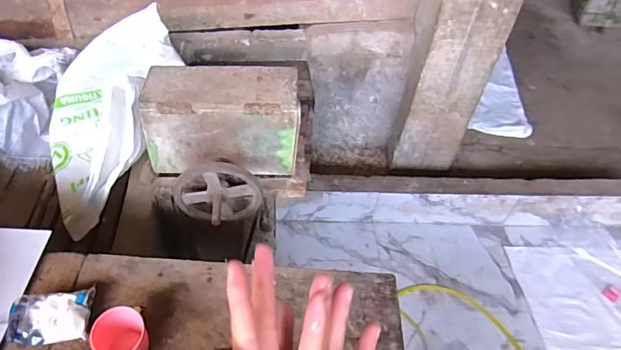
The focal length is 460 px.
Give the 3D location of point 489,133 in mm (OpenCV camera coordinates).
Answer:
(845, -208, 2414)

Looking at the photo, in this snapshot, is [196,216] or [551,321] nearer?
[196,216]

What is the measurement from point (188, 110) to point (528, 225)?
1507 mm

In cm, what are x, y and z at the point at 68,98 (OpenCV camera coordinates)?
(-75.3, -23.7, 132.6)

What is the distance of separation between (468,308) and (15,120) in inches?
64.32

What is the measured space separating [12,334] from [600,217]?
1997 mm

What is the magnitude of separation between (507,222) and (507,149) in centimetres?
47.0

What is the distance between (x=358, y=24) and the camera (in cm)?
179.1

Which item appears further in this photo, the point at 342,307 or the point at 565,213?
the point at 565,213

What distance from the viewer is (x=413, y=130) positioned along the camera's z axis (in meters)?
1.944

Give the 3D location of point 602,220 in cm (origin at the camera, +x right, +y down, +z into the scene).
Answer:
(107.7, 16.7, 196.2)

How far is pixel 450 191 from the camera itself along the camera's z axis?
1.816 metres

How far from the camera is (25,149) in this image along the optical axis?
1.407m

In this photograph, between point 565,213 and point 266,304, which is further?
point 565,213

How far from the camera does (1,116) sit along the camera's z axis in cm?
131.0

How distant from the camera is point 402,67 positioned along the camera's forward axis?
190.9cm

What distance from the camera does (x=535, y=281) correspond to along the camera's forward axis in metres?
1.807

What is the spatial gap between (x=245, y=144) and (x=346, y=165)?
1167 millimetres

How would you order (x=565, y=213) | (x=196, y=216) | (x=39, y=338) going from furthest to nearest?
1. (x=565, y=213)
2. (x=196, y=216)
3. (x=39, y=338)

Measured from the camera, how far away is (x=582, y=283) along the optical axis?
1827mm

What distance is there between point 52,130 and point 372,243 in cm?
122.5

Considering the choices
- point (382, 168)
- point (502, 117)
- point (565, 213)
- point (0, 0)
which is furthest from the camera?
point (502, 117)

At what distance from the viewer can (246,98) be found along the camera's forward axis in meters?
0.985
